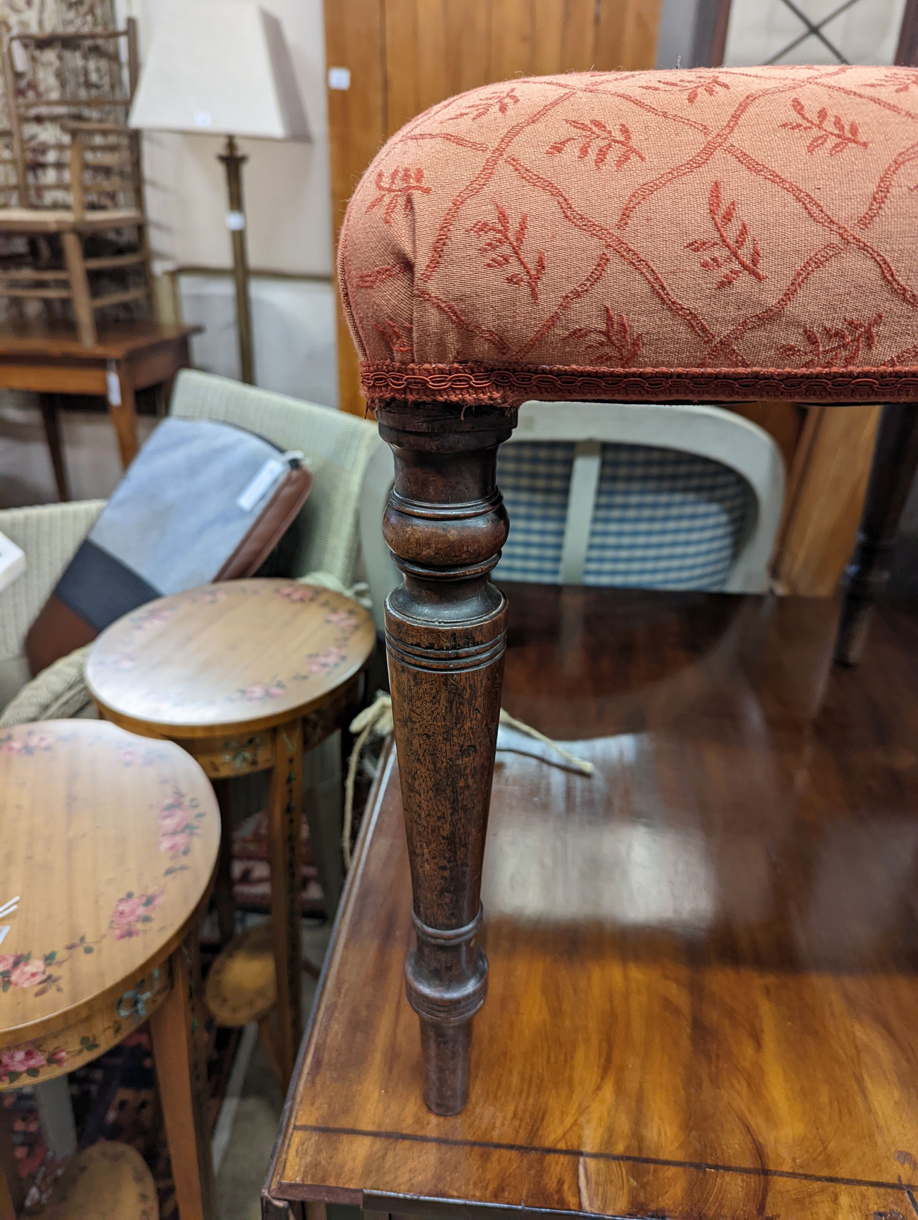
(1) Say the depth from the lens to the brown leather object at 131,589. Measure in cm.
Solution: around 130.4cm
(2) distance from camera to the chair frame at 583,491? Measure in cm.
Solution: around 115.5cm
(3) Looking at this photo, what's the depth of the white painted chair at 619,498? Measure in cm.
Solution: around 116.8cm
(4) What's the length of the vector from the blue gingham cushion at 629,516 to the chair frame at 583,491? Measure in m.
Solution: around 0.080m
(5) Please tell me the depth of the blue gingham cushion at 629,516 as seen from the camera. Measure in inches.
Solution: around 47.3in
